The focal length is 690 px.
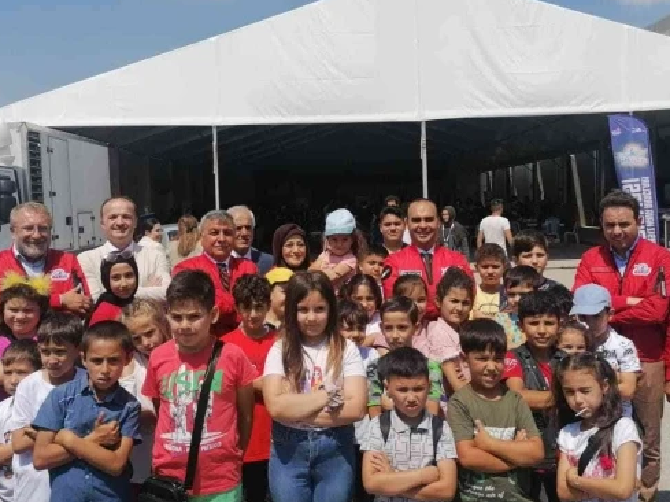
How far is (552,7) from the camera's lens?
11400 millimetres

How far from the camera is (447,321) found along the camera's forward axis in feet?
11.5

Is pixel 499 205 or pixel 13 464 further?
pixel 499 205

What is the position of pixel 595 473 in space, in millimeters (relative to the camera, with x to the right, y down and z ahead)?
(970, 827, 2626)

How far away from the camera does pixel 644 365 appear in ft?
12.1

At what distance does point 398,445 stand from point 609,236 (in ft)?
5.62

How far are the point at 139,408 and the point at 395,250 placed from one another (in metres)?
2.48

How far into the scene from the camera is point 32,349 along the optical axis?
3035 millimetres

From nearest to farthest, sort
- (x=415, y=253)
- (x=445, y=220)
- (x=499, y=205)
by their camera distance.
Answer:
1. (x=415, y=253)
2. (x=445, y=220)
3. (x=499, y=205)

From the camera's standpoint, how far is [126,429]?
2.68 m

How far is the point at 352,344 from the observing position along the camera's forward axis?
9.28 feet

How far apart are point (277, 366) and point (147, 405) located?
619mm

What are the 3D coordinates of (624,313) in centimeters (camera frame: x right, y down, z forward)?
(146, 31, 352)

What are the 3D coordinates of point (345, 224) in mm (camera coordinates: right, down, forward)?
(66, -162, 4173)

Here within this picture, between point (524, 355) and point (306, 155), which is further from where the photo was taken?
point (306, 155)

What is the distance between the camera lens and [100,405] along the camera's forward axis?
2.69 metres

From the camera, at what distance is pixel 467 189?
29.5 meters

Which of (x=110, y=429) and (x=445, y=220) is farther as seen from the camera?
(x=445, y=220)

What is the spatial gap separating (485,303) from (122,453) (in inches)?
81.2

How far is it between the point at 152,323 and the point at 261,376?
23.8 inches

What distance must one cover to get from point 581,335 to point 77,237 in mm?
10604

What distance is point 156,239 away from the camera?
5.74 metres

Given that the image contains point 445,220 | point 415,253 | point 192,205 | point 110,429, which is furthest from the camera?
point 192,205
